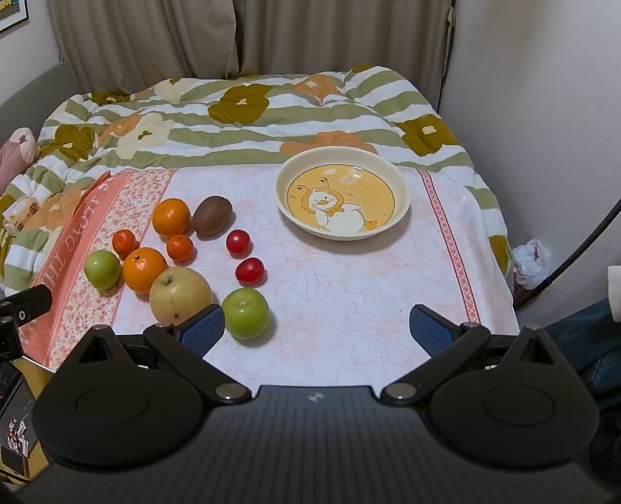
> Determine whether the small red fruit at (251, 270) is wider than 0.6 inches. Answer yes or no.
Yes
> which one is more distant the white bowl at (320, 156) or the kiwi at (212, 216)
The white bowl
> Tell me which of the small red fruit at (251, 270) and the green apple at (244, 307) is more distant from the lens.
The small red fruit
